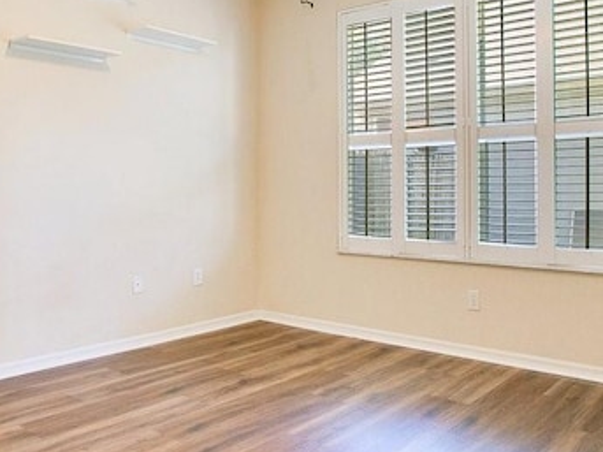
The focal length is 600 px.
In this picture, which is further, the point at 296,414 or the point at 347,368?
the point at 347,368

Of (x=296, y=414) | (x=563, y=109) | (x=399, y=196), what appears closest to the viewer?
(x=296, y=414)

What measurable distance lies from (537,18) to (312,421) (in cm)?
270

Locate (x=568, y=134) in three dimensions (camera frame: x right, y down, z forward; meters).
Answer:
(1.54, -0.54, 3.61)

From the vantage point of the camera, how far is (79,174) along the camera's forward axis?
149 inches

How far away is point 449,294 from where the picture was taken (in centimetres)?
417

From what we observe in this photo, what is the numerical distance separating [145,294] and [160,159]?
3.24ft

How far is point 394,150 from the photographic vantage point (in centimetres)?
432

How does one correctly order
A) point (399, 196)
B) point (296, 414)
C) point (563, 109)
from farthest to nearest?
point (399, 196) → point (563, 109) → point (296, 414)

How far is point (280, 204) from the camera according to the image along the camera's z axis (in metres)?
5.03

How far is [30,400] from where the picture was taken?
3.09 metres

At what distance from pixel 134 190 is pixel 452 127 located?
2216 millimetres

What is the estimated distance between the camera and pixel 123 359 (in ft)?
12.7

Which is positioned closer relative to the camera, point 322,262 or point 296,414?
point 296,414

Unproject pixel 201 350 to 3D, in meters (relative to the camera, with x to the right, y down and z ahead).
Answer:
(-0.70, 0.86, 4.13)

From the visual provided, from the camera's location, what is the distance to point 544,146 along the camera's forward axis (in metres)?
3.69

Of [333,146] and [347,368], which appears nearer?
[347,368]

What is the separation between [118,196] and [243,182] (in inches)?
49.2

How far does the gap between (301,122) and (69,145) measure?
1906 millimetres

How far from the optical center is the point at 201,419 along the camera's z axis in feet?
9.51

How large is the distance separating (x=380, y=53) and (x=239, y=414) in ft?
9.03

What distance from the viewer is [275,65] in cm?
501

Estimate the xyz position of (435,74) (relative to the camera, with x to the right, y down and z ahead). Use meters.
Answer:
(0.90, -1.04, 4.13)
